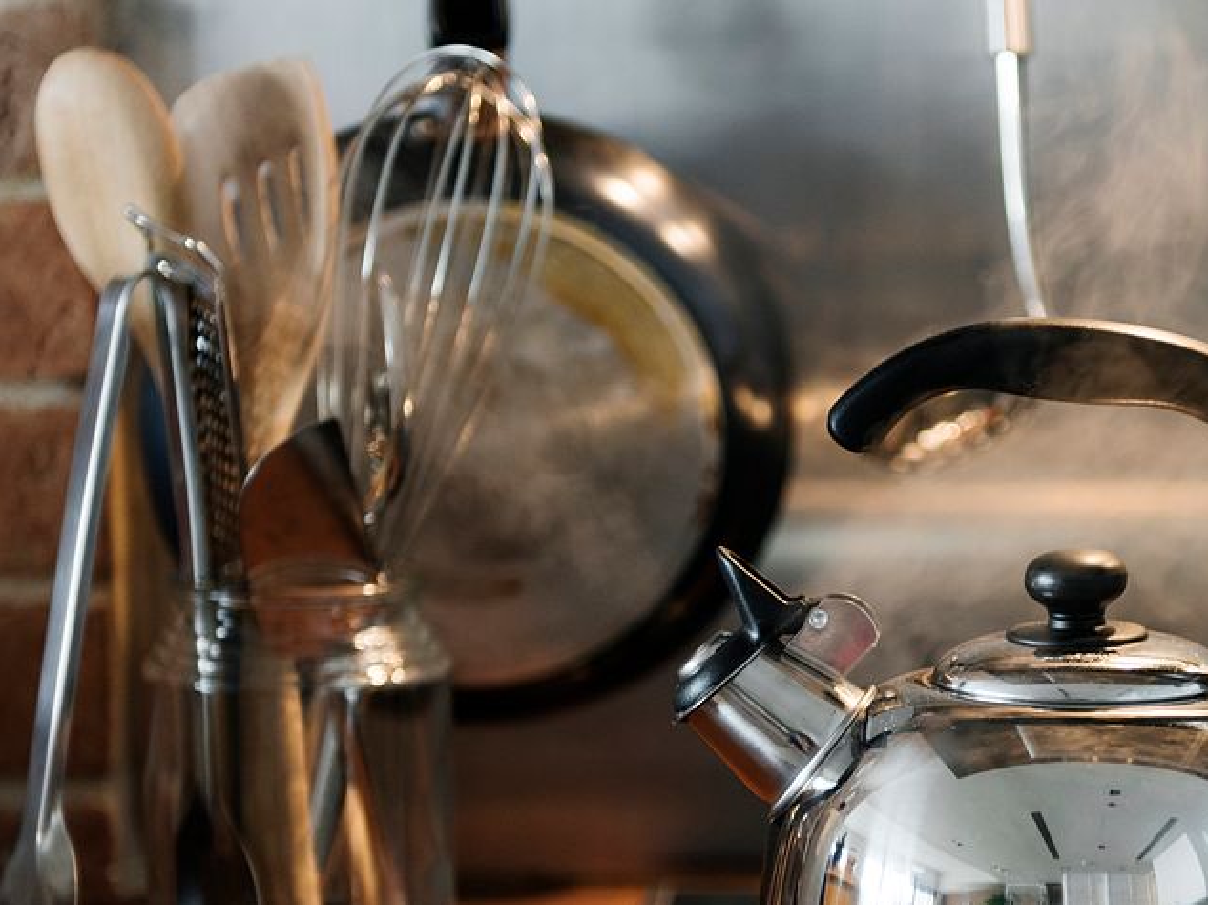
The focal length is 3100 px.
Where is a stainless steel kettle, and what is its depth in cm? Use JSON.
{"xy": [1073, 839], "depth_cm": 85.0}
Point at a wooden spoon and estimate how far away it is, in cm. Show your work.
Position in the image: (266, 224)
Endpoints: (250, 67), (281, 438)
Size in pixels = √((281 − 250)² + (438 − 67)²) = 372 px
Physical size ≈ 12.1 cm
Depth = focal length × physical size ÷ size in pixels = 3100 × 12.1 ÷ 372 = 100.8 cm
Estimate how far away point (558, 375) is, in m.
1.154
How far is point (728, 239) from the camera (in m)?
1.154
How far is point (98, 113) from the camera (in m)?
0.992
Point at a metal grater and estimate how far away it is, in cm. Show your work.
Position in the image: (197, 403)
Endpoints: (174, 231), (220, 583)
Size in pixels = √((220 − 174)² + (583 − 231)²) = 355 px
Physical size ≈ 11.2 cm
Depth = focal length × physical size ÷ size in pixels = 3100 × 11.2 ÷ 355 = 97.8 cm
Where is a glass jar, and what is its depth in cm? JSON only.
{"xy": [300, 804], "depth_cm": 100.3}
